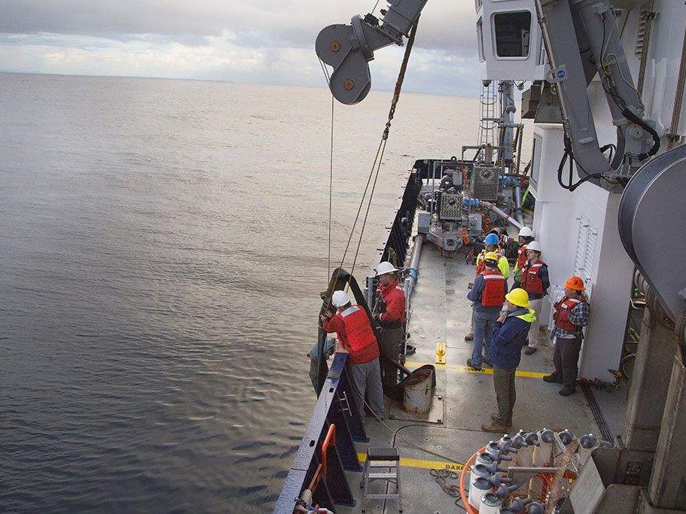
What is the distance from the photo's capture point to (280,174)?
41.5m

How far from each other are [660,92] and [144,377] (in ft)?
33.5

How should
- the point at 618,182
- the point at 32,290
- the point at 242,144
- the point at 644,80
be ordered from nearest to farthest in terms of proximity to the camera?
the point at 618,182, the point at 644,80, the point at 32,290, the point at 242,144

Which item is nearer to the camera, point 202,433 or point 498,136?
point 202,433

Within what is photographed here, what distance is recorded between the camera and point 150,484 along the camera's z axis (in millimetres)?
8834

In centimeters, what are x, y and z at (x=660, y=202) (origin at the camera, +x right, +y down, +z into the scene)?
(147, -25, 269)

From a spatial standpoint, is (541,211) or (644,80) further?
(541,211)

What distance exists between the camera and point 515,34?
7.95 metres

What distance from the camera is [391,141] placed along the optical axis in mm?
73068

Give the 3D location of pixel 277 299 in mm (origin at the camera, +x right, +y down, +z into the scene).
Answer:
(-1841, 1185, 16280)

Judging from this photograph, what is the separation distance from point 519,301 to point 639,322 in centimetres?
462

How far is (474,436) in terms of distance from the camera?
6.24 m

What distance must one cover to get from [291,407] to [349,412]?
204 inches

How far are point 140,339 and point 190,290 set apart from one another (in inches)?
138

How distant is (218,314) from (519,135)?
1534 cm

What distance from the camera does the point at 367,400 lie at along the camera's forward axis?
6477 millimetres

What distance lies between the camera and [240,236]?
926 inches

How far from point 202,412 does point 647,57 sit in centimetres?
884

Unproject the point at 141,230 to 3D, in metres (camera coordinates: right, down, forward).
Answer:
(-8.17, -1.07, 23.48)

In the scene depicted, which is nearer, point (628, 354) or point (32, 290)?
point (628, 354)

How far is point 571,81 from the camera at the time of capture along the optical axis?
17.1ft

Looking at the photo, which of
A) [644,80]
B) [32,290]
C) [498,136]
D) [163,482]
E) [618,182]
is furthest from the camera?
[498,136]

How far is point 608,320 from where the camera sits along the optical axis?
6.94m
